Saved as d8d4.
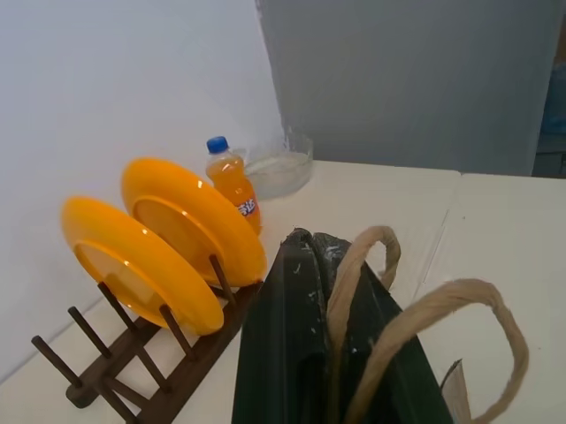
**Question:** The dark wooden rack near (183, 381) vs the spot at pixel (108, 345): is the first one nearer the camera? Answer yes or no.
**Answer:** yes

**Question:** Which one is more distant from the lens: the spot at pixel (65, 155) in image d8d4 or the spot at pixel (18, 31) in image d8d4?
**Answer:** spot at pixel (65, 155) in image d8d4

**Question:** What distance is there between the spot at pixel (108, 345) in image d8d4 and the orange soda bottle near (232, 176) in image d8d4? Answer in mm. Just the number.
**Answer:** 253

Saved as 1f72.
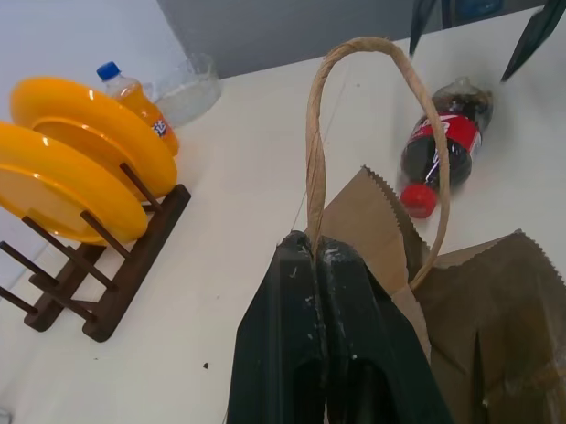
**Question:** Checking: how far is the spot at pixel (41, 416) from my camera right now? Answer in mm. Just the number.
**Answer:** 322

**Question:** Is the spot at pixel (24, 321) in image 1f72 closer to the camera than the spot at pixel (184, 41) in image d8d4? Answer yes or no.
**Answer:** yes

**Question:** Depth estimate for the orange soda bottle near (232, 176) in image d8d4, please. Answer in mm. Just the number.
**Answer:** 463

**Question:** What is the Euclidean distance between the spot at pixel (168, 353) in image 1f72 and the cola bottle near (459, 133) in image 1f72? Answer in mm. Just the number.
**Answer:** 312

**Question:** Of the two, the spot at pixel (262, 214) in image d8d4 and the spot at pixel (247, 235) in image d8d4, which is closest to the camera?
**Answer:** spot at pixel (247, 235) in image d8d4

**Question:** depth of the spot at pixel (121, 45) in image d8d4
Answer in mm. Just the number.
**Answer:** 467

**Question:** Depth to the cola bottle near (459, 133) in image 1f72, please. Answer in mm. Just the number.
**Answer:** 292

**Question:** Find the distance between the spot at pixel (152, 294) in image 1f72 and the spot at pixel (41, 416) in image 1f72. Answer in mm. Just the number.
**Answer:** 141

